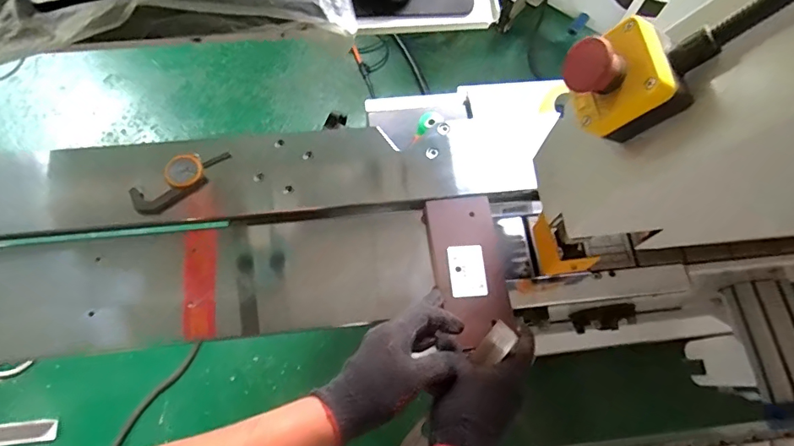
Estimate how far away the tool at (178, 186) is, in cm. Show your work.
Edge pixels: (141, 214), (228, 151)
Physical size across the view ≈ 13.0 cm
Apparent size = sqrt((228 - 141)^2 + (214 - 151)^2) = 107 px
Focal length ≈ 480 px
Distance from the camera = focal length * physical size / apparent size = 480 * 13.0 / 107 = 58.3 cm
